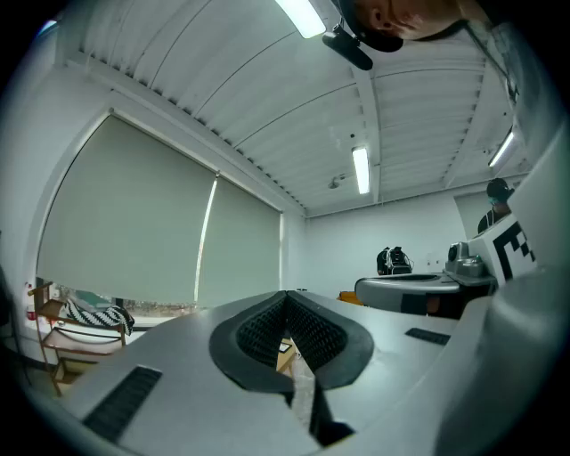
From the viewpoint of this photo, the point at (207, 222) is 6ft away.
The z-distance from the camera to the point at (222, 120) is 5ft.
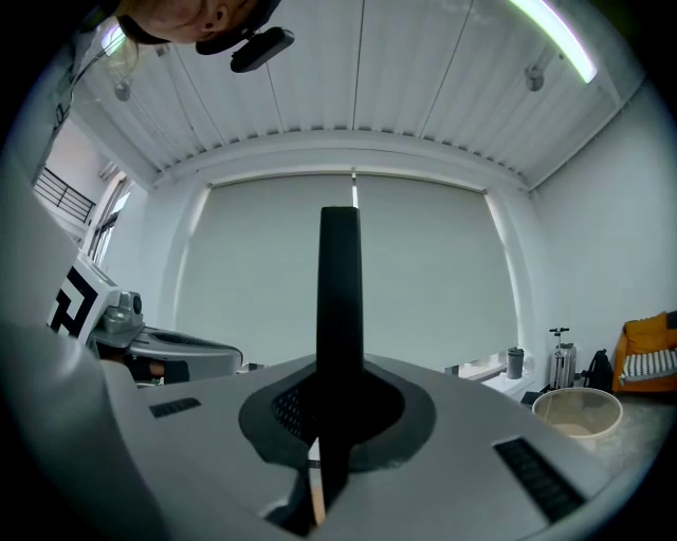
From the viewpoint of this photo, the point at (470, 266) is 4ft away.
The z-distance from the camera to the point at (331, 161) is 5ft.
